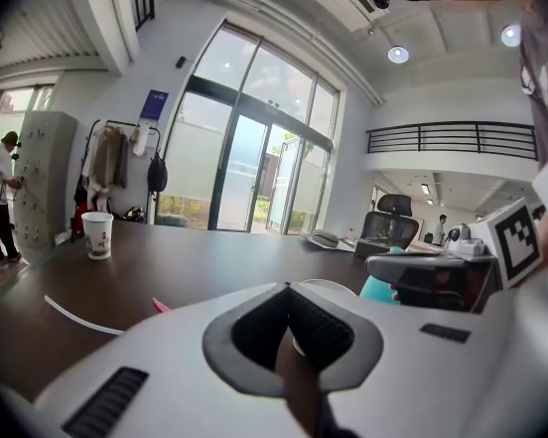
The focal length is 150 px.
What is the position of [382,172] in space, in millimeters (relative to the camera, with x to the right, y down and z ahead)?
(3241, -1364, 3708)

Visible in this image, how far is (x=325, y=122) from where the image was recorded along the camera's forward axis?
3.25 metres

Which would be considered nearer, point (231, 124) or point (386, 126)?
point (231, 124)

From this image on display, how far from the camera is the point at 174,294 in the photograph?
22.1 cm

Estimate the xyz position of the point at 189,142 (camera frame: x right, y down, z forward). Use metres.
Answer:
(-1.416, -1.231, 2.126)

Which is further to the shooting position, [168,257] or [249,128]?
[249,128]

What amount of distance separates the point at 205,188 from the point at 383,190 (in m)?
5.72

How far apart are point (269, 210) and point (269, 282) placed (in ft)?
10.53

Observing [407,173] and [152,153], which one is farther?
[407,173]

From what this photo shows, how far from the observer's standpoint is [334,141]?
333.9 cm

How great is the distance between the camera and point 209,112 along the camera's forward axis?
7.001 ft

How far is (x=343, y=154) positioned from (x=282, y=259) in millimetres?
3810

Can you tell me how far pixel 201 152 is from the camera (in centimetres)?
226.1

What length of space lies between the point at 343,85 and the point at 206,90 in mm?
3463

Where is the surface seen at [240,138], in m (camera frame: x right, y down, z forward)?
(-0.625, -1.460, 2.497)

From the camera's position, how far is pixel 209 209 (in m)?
2.53

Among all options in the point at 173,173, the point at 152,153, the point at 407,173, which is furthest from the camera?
the point at 407,173

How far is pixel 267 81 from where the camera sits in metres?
2.37

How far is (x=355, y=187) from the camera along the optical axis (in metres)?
3.82

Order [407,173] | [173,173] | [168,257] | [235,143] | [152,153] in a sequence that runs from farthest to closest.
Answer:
[407,173] → [235,143] → [173,173] → [152,153] → [168,257]

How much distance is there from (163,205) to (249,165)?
1.66m

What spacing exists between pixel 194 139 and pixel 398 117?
5.00 metres

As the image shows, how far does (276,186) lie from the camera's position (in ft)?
11.32
